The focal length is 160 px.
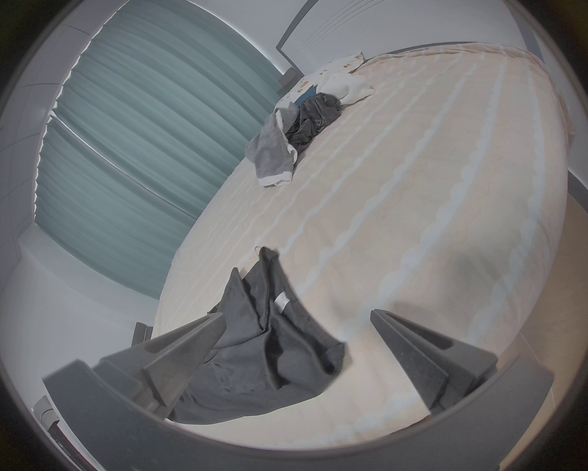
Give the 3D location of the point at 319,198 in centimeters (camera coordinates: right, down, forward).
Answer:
(4.1, -6.0, 24.6)

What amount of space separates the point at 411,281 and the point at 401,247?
0.103ft

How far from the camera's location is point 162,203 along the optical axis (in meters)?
1.35

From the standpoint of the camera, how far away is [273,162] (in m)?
0.36

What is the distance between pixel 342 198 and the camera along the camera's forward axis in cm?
21.0

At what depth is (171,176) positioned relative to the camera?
1.26m

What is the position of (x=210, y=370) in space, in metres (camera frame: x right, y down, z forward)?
(-0.142, 0.230, 0.203)

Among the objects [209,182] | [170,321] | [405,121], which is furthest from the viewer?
[209,182]

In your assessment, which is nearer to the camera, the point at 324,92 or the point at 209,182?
the point at 324,92

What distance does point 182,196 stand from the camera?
1.41 m

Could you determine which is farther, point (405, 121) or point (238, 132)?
point (238, 132)

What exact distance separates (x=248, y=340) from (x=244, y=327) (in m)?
0.02

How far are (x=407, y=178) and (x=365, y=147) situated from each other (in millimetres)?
112

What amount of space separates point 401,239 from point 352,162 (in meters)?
0.16

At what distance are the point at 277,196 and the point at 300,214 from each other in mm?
117

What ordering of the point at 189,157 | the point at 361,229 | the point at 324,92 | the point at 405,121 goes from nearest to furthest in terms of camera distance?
the point at 361,229
the point at 405,121
the point at 324,92
the point at 189,157

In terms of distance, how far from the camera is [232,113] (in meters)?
1.18

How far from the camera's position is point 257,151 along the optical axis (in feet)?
1.21

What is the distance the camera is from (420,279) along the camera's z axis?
0.10 m

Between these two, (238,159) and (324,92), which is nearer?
(324,92)

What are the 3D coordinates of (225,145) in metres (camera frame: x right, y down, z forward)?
(-0.644, -0.858, 1.321)

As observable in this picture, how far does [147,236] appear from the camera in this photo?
1.44 m

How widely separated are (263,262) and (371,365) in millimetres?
181
